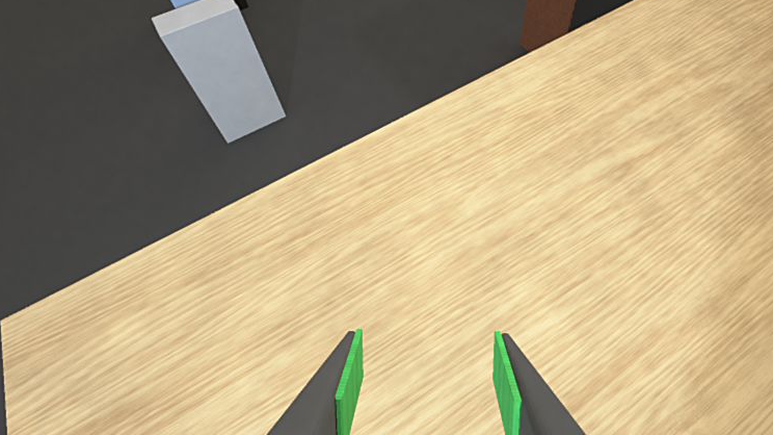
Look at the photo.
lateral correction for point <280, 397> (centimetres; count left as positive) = +13.1
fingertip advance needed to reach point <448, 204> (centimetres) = 37.1
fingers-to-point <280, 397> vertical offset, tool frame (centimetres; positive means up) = -18.9
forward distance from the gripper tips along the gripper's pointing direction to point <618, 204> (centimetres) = 36.3
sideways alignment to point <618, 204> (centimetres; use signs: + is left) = -20.8
